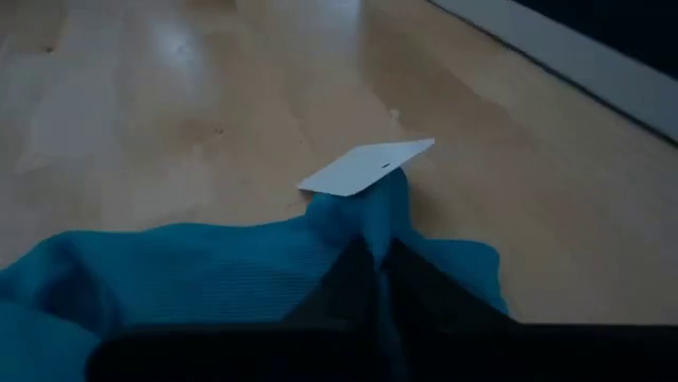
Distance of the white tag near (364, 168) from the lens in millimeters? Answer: 124 millimetres
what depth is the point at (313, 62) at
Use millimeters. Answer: 192 millimetres
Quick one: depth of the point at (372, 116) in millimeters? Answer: 159 millimetres
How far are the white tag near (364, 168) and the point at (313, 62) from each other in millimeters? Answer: 97 millimetres
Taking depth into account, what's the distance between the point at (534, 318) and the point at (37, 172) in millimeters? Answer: 209 millimetres
